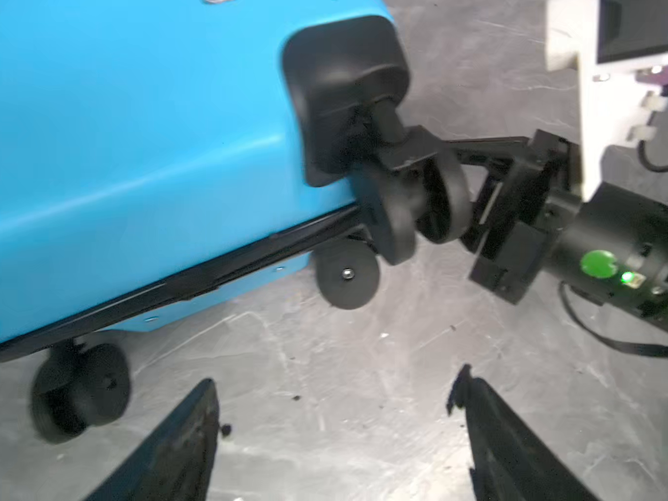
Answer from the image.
- What's the distance between the gripper's fingertips and the black spinner wheel seen at <345, 264>? Round it.
- The gap between the jaw tips and the black spinner wheel seen at <345, 264> is about 22 cm.
